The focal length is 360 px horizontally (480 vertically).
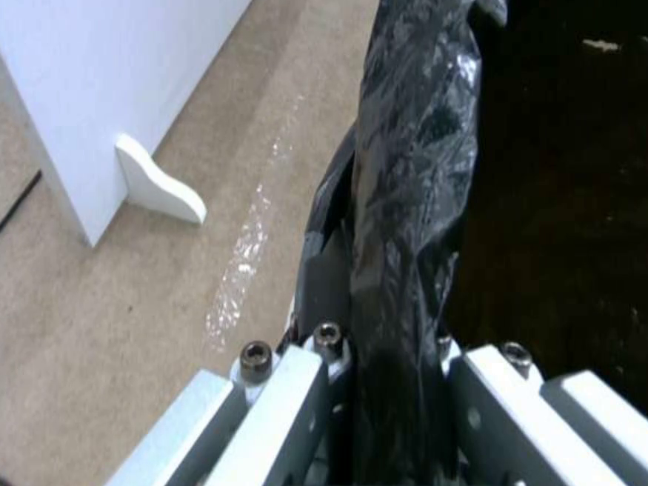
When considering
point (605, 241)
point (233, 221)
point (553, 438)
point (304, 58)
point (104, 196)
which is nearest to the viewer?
point (553, 438)

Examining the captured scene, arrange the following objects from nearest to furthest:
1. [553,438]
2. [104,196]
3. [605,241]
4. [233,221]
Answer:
[553,438], [605,241], [104,196], [233,221]

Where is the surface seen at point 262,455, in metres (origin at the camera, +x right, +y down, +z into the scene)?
(-0.011, 0.029, 0.065)

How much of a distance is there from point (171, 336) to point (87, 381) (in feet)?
0.39

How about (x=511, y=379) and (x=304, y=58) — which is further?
(x=304, y=58)

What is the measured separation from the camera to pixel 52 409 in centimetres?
48.6

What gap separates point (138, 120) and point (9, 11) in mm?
247

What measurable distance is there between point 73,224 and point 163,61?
10.92 inches

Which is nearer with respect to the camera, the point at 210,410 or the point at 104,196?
the point at 210,410

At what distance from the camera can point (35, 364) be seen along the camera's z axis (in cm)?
51.2

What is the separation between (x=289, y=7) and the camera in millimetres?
1072

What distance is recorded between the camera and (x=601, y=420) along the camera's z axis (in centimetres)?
6.9

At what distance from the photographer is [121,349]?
1.766 feet

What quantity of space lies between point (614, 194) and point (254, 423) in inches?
8.13

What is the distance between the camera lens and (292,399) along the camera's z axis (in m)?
0.08

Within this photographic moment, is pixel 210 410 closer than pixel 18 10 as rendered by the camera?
Yes

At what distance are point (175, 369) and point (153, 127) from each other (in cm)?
35.4

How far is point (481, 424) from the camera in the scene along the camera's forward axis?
7.9cm

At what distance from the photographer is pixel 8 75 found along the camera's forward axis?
15.87 inches

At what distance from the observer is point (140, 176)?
24.30 inches

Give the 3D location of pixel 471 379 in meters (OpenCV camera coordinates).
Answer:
(0.034, 0.023, 0.082)

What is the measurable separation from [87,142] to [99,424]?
0.987 feet

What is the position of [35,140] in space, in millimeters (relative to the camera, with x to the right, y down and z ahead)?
(-367, -98, 458)
